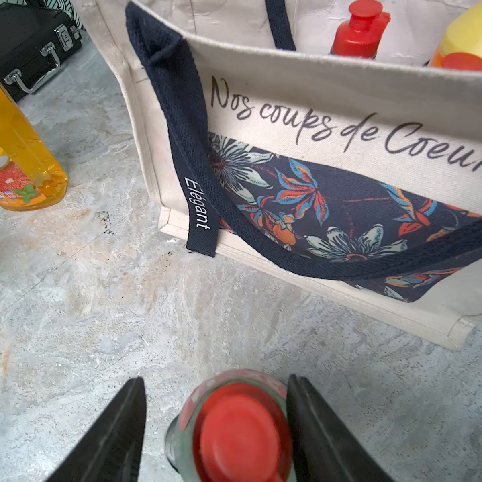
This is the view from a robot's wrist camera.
Suppose the red cap seen at (462, 61) and the red-capped bottle seen at (360, 32) swapped spots. In the image, which side of the red cap seen at (462, 61) would the red-capped bottle seen at (360, 32) then be on: right or left? right
If I crop the image to keep only what lies left of the gripper, will the red-capped bottle seen at (360, 32) still be in the crop? no
Is the red cap seen at (462, 61) in the direction the gripper goes when it moves left in the camera image? no
